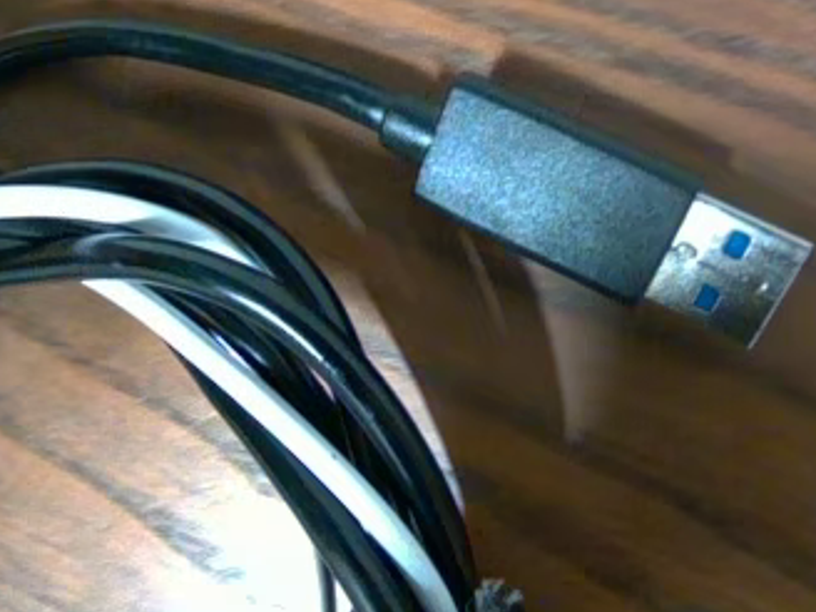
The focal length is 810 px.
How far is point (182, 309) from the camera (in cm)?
8.9
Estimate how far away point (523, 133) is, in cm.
8.6
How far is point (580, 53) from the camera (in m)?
0.09
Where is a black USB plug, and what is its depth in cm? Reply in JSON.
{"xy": [593, 207], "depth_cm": 8.5}
